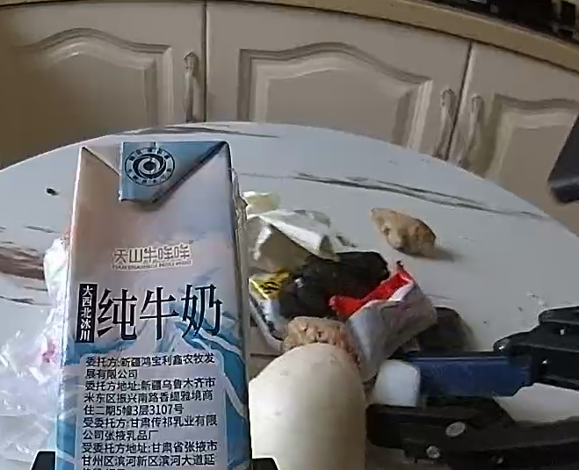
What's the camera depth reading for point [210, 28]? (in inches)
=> 36.2 inches
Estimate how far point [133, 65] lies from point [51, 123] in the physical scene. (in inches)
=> 8.4 inches
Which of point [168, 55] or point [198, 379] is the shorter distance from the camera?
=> point [198, 379]
